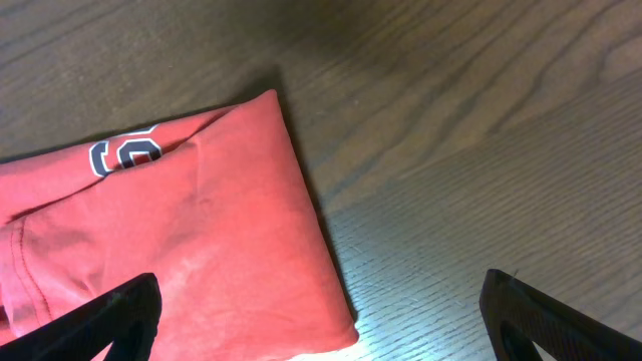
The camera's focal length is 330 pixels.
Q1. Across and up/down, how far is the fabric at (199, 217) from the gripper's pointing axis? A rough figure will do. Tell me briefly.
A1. You'd move 0.07 metres to the left and 0.03 metres down.

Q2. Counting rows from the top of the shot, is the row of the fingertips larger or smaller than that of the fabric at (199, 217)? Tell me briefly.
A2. The row number is larger for the fingertips.

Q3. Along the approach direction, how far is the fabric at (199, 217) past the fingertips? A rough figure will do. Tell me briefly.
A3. 0.10 metres along the approach axis.

